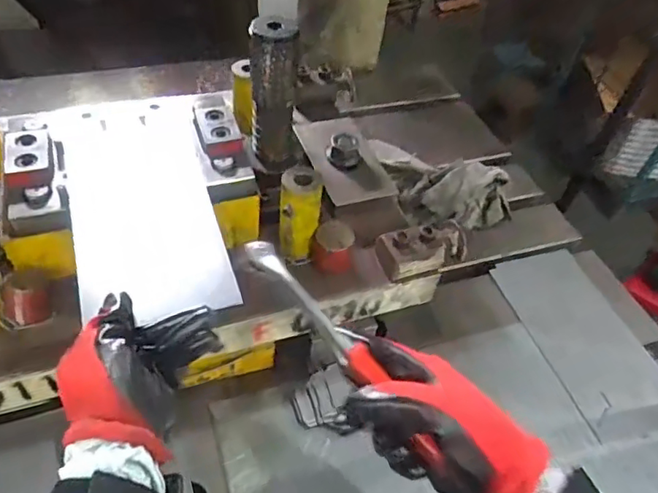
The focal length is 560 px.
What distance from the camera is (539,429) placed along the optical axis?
64.7 centimetres

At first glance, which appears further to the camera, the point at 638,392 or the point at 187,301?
the point at 638,392

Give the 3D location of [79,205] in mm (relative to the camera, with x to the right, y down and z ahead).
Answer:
(-227, -38, 506)

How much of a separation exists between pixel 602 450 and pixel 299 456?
337mm

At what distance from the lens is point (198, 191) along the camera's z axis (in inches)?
20.91

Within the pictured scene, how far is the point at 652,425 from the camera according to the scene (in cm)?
64.1

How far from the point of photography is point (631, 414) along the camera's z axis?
654 millimetres

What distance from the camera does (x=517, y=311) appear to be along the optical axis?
2.482 feet

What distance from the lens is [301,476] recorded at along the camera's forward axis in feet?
1.897

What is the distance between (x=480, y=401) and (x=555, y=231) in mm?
622

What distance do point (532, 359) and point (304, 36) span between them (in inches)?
26.58

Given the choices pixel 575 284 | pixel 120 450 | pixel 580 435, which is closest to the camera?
pixel 120 450

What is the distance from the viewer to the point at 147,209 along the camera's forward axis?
0.515 metres

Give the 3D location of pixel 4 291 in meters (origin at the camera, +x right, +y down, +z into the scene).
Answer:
(-0.288, 0.040, 0.493)

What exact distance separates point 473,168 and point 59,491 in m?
0.662

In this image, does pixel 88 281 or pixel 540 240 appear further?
pixel 540 240

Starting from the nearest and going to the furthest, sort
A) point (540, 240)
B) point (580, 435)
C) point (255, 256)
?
1. point (255, 256)
2. point (580, 435)
3. point (540, 240)

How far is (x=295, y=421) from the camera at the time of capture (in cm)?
60.2

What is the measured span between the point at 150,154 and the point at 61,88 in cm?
92.1

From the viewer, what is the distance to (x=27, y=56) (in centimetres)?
212.8

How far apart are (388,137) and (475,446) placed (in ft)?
2.806

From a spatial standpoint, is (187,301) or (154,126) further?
(154,126)

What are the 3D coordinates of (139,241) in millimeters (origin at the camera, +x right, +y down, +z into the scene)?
(-165, -4, 485)
